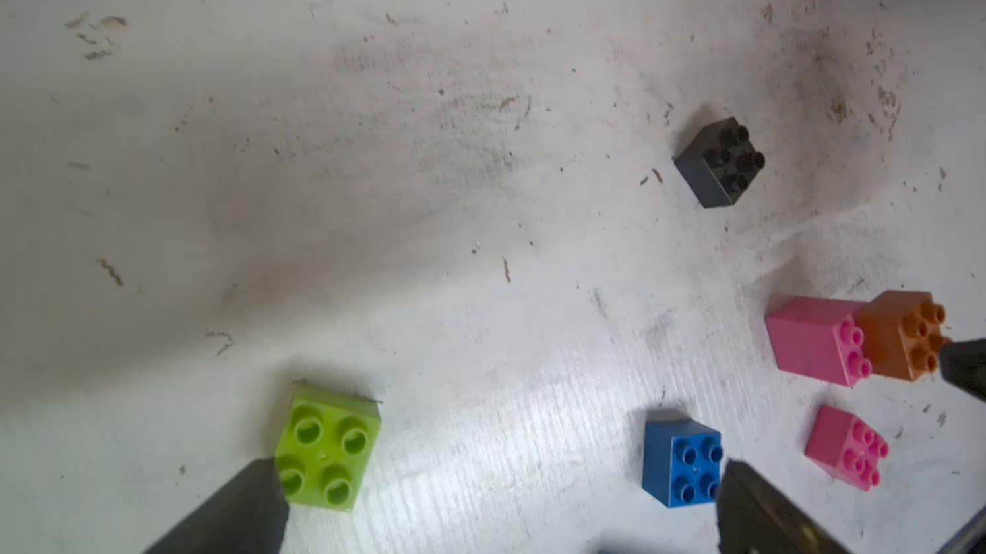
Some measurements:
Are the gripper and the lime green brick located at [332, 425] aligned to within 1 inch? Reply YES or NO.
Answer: NO.
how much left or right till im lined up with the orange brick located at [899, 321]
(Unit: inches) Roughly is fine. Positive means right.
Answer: +8
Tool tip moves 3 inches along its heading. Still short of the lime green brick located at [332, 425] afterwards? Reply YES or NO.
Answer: NO.
